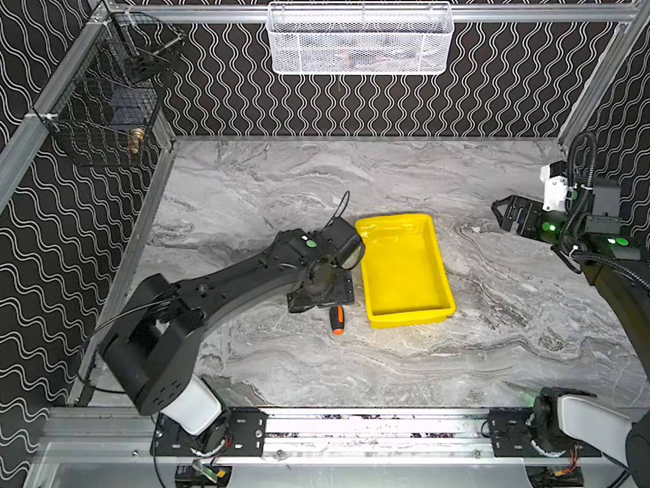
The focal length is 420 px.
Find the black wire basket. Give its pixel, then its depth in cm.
(106, 109), 95.8 cm
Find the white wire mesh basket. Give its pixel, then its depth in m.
(343, 30), 0.606 m
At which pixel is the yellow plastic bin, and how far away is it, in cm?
(408, 281), 94.7 cm
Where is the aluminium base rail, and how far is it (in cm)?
(132, 453), 73.8 cm
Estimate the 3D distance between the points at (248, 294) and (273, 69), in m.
0.574
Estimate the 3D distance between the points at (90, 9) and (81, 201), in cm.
41.7
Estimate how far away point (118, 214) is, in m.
1.028
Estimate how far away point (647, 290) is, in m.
0.507
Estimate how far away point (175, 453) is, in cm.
73.7
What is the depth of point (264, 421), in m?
0.768
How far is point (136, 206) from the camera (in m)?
1.114
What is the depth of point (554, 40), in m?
1.029
